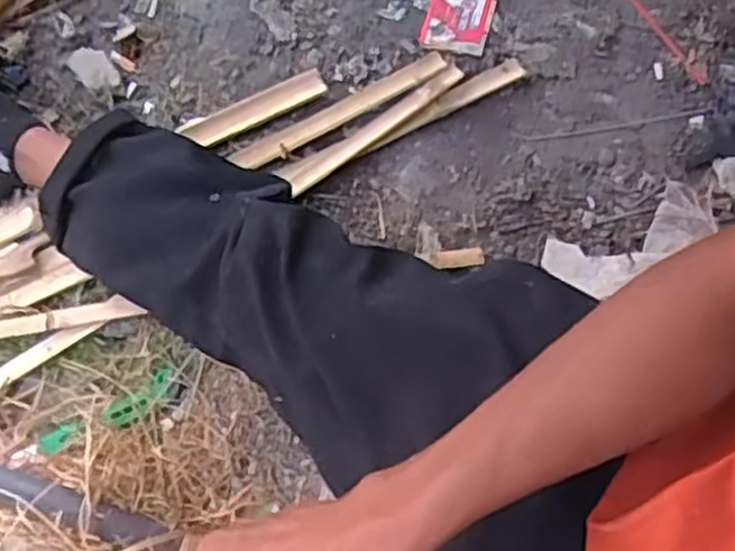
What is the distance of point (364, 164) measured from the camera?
0.87 metres

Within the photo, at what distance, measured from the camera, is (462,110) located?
2.912 feet

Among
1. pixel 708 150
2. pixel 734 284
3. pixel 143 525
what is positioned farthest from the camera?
pixel 708 150

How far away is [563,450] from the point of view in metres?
0.38

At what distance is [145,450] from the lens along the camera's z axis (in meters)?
0.76

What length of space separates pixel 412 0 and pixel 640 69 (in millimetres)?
282

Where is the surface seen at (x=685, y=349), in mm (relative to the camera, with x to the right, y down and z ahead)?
(150, 35, 373)

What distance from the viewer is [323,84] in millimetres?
896

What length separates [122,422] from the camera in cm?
77.9

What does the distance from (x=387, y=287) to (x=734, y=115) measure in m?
0.53

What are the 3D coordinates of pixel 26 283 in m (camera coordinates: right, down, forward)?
(-0.347, 0.007, 0.834)

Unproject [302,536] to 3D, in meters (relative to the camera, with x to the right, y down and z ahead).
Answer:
(-0.030, 0.122, 0.385)

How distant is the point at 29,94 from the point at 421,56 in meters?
0.47

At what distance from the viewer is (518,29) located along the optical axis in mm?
927

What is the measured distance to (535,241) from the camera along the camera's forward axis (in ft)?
2.75

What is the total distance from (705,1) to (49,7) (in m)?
0.81

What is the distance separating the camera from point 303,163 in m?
0.87

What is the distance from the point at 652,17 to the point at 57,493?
0.81 metres

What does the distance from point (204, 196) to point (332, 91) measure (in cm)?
24.8

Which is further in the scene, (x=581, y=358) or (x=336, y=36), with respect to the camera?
(x=336, y=36)

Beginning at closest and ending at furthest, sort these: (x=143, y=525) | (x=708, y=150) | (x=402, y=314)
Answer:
(x=402, y=314)
(x=143, y=525)
(x=708, y=150)

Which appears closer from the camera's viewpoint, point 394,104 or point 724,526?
point 724,526

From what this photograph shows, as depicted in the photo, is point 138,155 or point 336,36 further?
point 336,36
